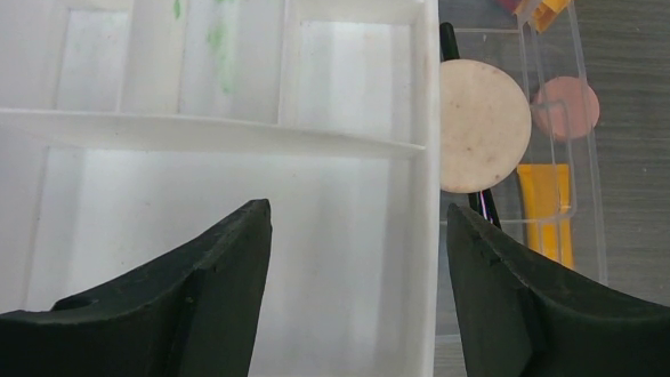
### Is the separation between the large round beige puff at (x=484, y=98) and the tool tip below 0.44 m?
Yes

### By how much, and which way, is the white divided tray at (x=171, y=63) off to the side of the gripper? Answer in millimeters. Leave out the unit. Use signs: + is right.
-76

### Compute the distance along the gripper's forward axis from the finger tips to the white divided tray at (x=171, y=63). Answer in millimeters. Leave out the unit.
73

